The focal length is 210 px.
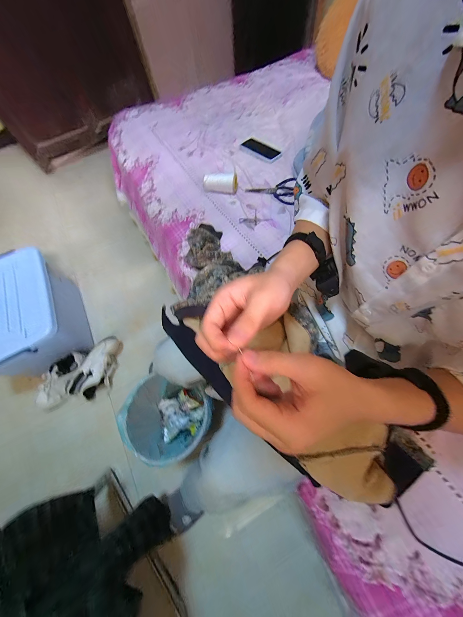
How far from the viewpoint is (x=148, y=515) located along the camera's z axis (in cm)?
57.5

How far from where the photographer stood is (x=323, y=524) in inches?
15.45

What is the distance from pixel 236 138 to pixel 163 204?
0.44 m

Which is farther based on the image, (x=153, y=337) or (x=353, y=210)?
(x=153, y=337)

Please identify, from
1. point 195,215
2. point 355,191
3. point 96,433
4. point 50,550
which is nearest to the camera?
point 355,191

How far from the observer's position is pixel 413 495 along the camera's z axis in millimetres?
373

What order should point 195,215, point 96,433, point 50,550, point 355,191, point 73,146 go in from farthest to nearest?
1. point 73,146
2. point 96,433
3. point 195,215
4. point 50,550
5. point 355,191

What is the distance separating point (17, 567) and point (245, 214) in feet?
3.00

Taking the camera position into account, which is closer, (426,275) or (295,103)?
(426,275)

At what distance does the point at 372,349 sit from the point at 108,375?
0.96 meters

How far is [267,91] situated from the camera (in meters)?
1.00

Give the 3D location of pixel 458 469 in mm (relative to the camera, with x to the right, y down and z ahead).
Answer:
(410, 291, 384)

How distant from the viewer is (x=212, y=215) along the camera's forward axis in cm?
69.2

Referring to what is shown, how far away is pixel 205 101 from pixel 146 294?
37.95 inches

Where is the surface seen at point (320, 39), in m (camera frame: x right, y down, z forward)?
(0.405, -1.215, 0.961)

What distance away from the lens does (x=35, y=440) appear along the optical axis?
0.86 m

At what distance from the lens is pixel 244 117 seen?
0.94m

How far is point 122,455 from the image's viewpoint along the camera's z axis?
845 millimetres

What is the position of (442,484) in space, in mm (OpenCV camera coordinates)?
(373, 311, 375)

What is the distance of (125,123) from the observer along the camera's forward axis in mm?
936

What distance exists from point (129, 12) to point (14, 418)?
88.18 inches

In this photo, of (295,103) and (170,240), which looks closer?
(170,240)

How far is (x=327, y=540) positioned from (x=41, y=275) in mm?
1202
